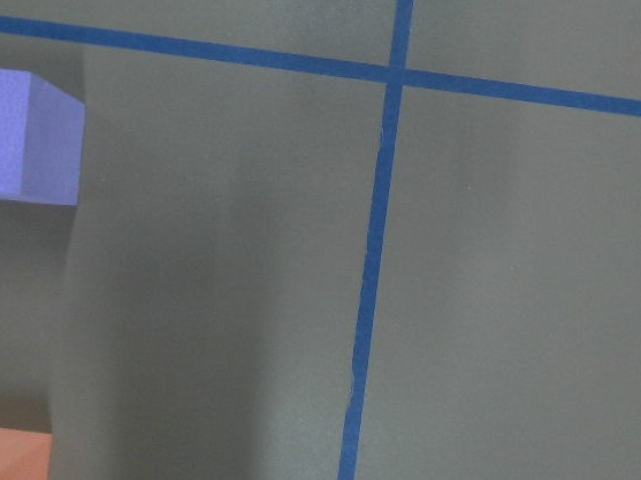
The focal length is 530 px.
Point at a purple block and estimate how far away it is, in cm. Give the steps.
Position in the image: (29, 121)
Edge pixels: (21, 200), (32, 74)
Size in pixels = sqrt((32 - 21)^2 + (200 - 74)^2) = 126 px
Actual size ≈ 6.2 cm
Distance from the camera = focal length * actual size / size in pixels = 530 * 6.2 / 126 = 26.1 cm
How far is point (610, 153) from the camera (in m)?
0.332
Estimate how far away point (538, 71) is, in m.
0.330
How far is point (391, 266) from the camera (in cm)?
32.7
